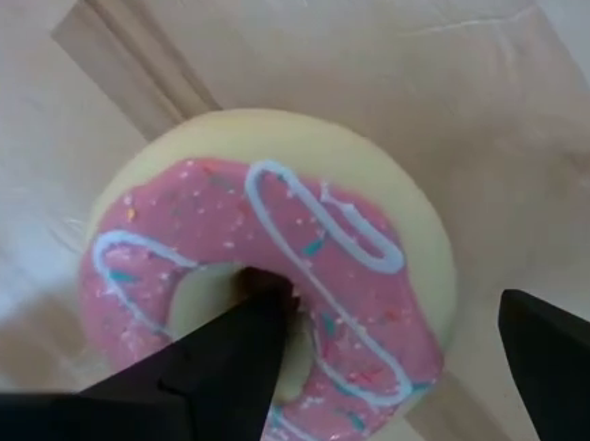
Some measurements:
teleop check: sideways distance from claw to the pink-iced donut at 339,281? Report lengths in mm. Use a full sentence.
The off-center distance of the pink-iced donut at 339,281 from the gripper centerline is 13 millimeters left.
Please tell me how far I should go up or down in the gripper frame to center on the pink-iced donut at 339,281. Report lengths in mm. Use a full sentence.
From the hand camera's perspective, the pink-iced donut at 339,281 is offset from the gripper centerline by 17 millimeters up.
